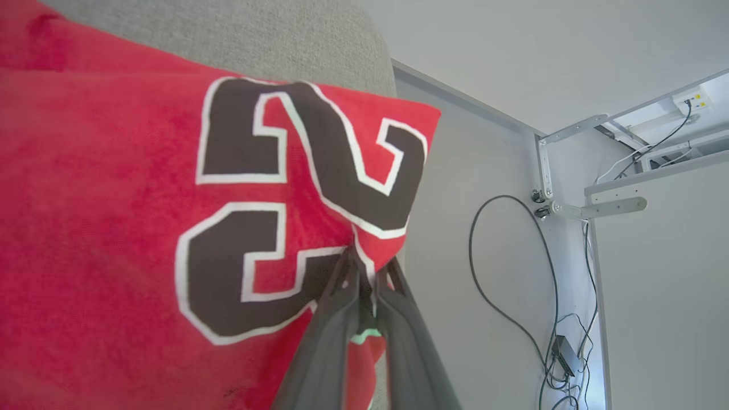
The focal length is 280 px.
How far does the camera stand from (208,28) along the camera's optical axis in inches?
7.37

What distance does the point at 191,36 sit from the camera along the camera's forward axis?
17.8 centimetres

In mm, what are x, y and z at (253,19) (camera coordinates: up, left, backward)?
(143, 85, -212)

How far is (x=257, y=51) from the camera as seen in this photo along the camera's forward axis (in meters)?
0.205

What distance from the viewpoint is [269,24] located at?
0.721ft

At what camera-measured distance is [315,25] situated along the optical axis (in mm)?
252

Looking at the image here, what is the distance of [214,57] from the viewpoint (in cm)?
18.3

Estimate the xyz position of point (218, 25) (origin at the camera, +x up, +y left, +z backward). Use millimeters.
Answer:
(126, 101, -192)

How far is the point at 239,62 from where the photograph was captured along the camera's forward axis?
0.633 ft

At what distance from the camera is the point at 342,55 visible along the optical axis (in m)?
0.259

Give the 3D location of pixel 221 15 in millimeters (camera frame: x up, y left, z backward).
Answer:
(135, 101, -196)

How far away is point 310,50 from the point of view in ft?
0.779
